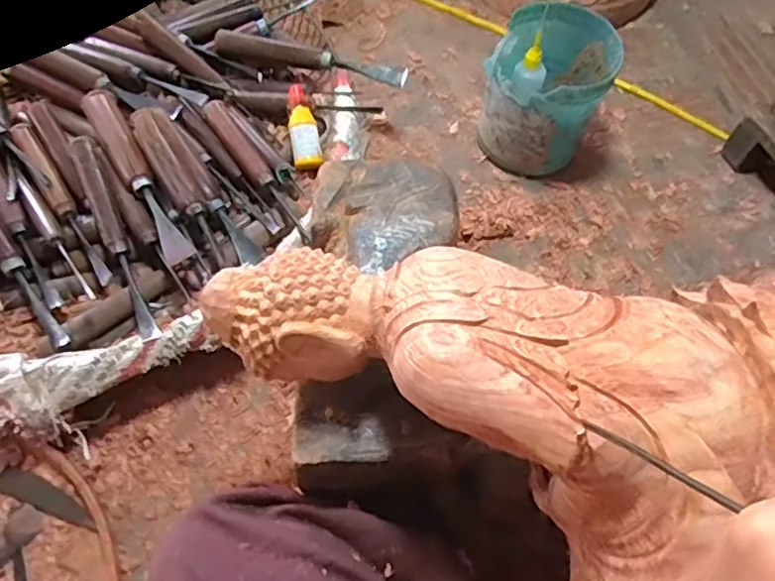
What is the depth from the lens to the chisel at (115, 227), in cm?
48.8
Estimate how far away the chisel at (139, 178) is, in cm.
51.1
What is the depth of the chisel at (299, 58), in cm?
58.9
